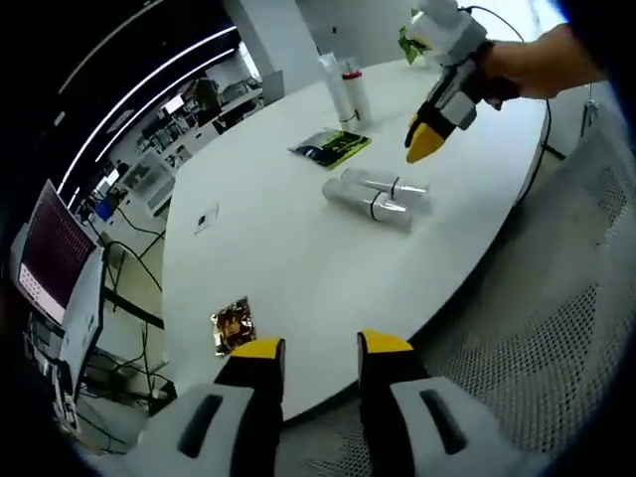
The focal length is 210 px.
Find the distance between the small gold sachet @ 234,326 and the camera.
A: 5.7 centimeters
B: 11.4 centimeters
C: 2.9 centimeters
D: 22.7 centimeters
D
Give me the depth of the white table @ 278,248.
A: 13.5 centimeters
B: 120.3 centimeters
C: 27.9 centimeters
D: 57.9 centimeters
C
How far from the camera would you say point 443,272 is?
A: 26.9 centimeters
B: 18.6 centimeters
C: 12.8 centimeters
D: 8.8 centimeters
B
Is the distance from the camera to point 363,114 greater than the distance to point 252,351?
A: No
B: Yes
B
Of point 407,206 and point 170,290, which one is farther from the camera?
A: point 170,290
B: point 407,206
A
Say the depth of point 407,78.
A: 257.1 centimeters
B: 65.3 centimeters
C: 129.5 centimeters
B
